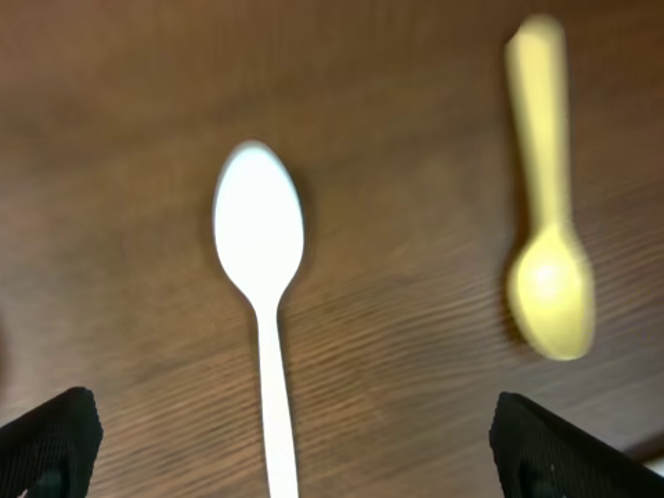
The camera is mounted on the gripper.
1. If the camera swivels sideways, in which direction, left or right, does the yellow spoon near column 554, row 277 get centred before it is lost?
right
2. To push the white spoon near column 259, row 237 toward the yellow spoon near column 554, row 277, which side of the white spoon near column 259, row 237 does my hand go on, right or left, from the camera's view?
left
